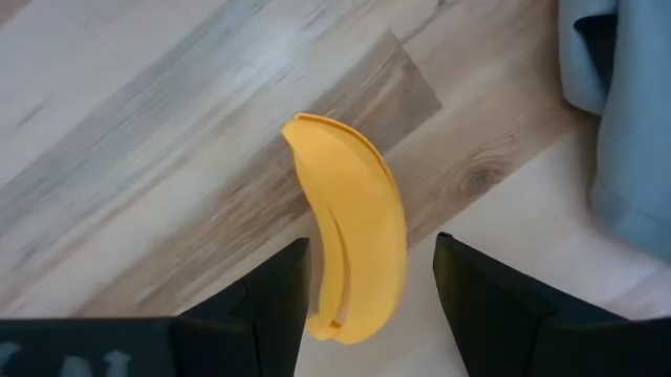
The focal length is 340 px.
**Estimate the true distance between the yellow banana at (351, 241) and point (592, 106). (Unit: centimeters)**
11.1 centimeters.

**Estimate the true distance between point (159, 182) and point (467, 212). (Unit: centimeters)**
13.6 centimeters.

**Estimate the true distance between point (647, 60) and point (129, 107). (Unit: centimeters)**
19.3 centimeters.

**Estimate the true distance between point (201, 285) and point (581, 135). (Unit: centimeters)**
18.5 centimeters.

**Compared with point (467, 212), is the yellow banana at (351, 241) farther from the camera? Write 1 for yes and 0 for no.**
0

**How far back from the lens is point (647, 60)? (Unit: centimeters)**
11.6 centimeters.

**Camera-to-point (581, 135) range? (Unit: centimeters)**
15.2 centimeters.

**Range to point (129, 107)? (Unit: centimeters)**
13.8 centimeters.

